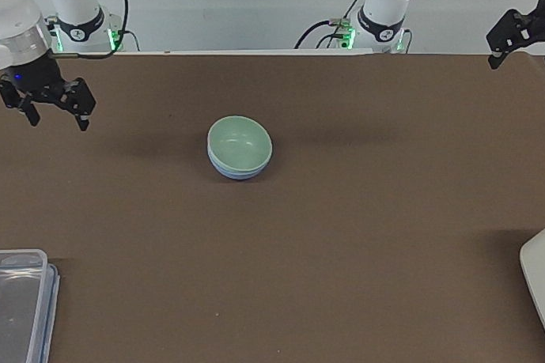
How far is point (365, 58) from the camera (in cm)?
125.0
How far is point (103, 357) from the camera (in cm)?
82.3
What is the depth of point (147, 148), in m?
1.07
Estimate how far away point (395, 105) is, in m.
1.16
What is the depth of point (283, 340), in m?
0.84
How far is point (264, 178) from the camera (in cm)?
103.3
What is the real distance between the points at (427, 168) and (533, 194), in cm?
22.1
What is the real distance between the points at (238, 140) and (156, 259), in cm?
30.6
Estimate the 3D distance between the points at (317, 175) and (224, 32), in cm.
111.8
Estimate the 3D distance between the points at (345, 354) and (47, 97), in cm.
65.3
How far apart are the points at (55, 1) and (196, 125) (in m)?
0.49
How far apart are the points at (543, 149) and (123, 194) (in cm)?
93.3
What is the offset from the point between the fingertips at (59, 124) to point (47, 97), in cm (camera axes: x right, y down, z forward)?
1.0, -3.8, -8.2
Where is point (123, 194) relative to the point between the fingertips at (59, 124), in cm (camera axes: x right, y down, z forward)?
7.4, 13.6, 15.9
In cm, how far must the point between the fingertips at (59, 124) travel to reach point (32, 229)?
24.8
